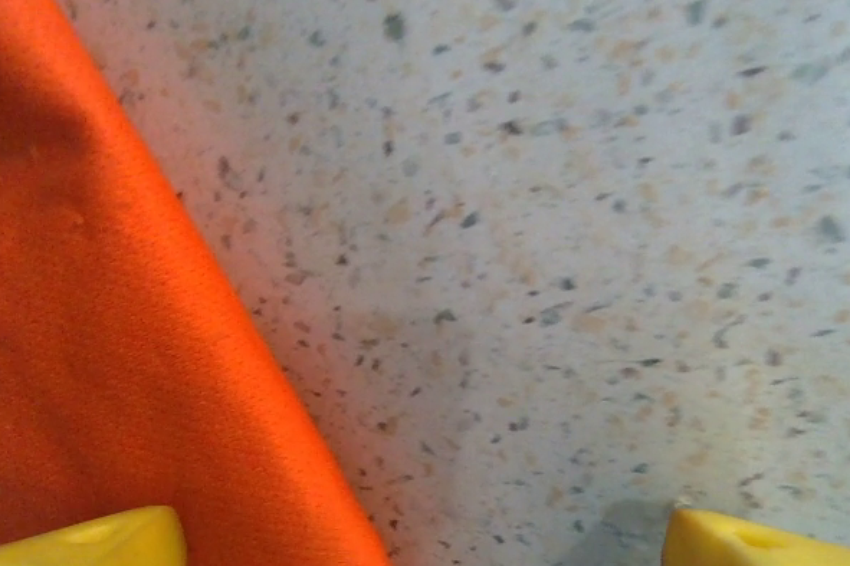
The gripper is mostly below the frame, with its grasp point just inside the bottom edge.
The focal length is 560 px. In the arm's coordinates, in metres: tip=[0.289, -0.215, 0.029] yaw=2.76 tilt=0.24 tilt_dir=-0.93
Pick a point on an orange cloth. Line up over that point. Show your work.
Orange cloth: pixel (112, 352)
Where the gripper would land: (439, 482)
Gap right in the image ≈ -0.056 m
Gap up in the image ≈ 0.027 m
Image right, in the arm's axes = (cos(yaw), sin(yaw)) = (cos(2.76), sin(2.76)) = (-0.928, 0.372)
Image up, in the arm's axes = (-sin(yaw), cos(yaw)) = (-0.372, -0.928)
Move = gap right * image right + gap up * image up = -0.056 * (-0.928, 0.372) + 0.027 * (-0.372, -0.928) = (0.042, -0.046) m
New position = tip + move = (0.289, -0.215) + (0.042, -0.046) = (0.331, -0.261) m
Length of the move = sqrt(0.042^2 + (-0.046)^2) = 0.062 m
Lined up before moving (within 0.02 m)? 0.062 >= 0.02, so no
